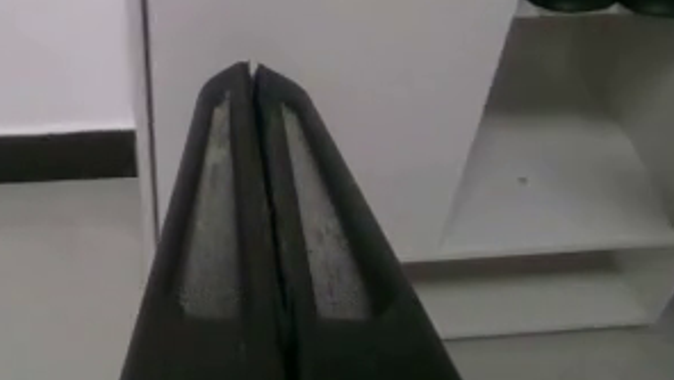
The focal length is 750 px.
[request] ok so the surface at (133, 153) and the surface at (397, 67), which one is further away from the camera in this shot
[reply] the surface at (133, 153)
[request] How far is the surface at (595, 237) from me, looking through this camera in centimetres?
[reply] approximately 65 centimeters
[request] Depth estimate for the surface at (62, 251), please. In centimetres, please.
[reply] approximately 69 centimeters
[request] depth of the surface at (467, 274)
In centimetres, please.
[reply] approximately 75 centimeters
